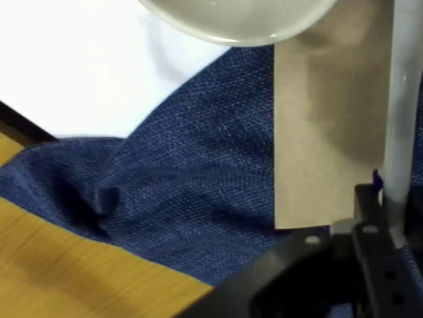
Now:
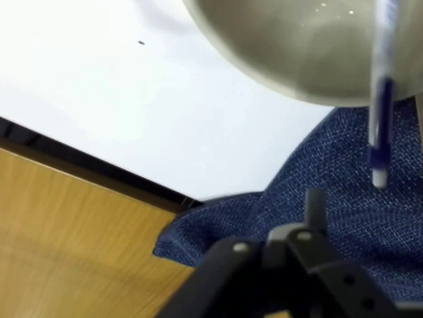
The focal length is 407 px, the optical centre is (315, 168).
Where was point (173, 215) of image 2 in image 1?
[21, 147]
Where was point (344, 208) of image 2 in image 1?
[201, 159]
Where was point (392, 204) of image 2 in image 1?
[244, 161]
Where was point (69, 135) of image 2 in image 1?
out of view
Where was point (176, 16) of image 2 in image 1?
out of view
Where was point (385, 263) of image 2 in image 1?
[231, 220]
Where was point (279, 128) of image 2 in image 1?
[153, 74]
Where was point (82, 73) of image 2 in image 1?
out of view
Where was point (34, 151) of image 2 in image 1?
out of view
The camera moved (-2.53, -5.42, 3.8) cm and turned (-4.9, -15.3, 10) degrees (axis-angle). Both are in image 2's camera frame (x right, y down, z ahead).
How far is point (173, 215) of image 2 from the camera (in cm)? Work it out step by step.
Same point in image 1: (21, 147)
Lens distortion: small
With the camera's turn undone = (21, 147) rotated by (4.9, 15.3, -10) degrees = (159, 153)
Parallax in y = 153 - 215 = -62 px
Pixels from centre = 153 - 168 = -15 px
Depth = (focal length * move down - pixels from centre * move ahead) / parallax = (407 * (-5.42) - (-15) * 3.8) / (-62) = (-2205.94 - (-57)) / (-62) = -2148.94 / (-62) = 34.7 cm
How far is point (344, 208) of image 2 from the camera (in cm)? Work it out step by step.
Same point in image 1: (201, 159)
Lens distortion: small
With the camera's turn undone = (201, 159) rotated by (4.9, 15.3, -10) degrees = (309, 135)
Parallax in y = 135 - 208 = -73 px
Pixels from centre = 135 - 168 = -33 px
Depth = (focal length * move down - pixels from centre * move ahead) / parallax = (407 * (-5.42) - (-33) * 3.8) / (-73) = (-2205.94 - (-125.4)) / (-73) = -2080.54 / (-73) = 28.5 cm
